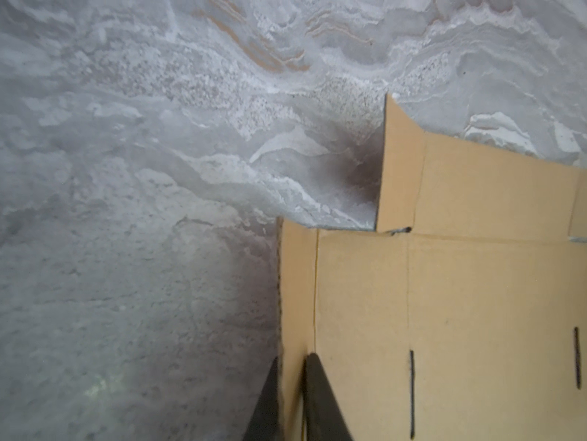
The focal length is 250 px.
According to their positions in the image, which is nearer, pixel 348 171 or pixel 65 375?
pixel 65 375

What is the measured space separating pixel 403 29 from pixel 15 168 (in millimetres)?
185

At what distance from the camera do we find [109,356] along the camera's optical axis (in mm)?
85

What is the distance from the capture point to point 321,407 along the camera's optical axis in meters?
0.066

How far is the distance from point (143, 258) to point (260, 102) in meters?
0.076

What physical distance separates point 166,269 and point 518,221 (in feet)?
0.675

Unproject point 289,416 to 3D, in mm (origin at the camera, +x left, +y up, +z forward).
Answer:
(1, -53, 70)

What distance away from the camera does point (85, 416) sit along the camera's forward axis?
8.1cm

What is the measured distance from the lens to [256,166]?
0.108 metres

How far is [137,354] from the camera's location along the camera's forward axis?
0.087 metres

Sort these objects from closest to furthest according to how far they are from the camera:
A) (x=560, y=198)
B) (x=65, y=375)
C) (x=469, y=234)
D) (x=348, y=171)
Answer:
(x=65, y=375)
(x=348, y=171)
(x=469, y=234)
(x=560, y=198)

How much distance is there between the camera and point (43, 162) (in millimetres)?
84

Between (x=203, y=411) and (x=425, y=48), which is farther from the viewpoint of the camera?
(x=425, y=48)

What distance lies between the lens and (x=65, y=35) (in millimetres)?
90

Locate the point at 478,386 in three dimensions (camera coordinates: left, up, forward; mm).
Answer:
(-104, -87, 135)

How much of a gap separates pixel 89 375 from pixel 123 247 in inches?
1.62

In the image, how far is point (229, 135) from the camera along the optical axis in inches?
4.13
